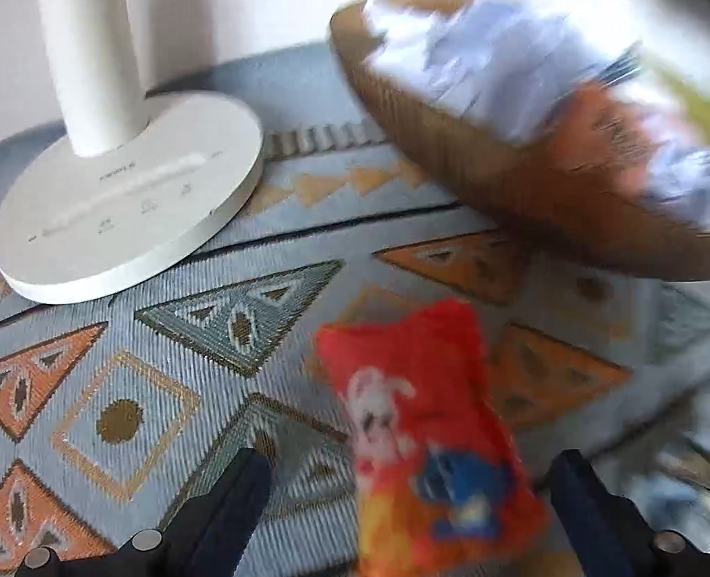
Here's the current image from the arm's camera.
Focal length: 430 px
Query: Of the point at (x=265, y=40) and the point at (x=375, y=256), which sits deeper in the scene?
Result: point at (x=265, y=40)
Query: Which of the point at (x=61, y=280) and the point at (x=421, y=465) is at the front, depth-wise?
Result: point at (x=421, y=465)
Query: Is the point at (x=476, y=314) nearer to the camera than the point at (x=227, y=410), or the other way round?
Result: point at (x=227, y=410)
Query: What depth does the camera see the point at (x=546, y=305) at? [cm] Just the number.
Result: 15.6
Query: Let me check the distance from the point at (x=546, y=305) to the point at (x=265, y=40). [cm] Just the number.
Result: 26.2
